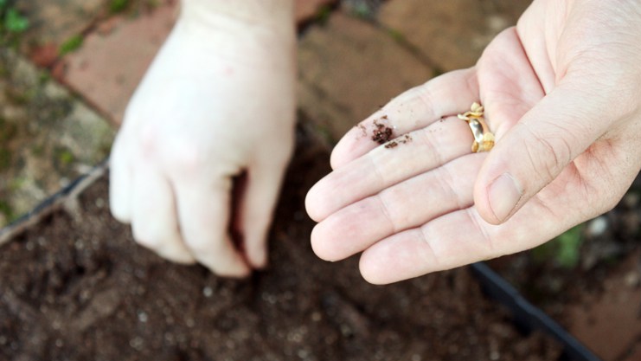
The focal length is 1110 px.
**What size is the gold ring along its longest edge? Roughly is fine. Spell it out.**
twenty millimetres

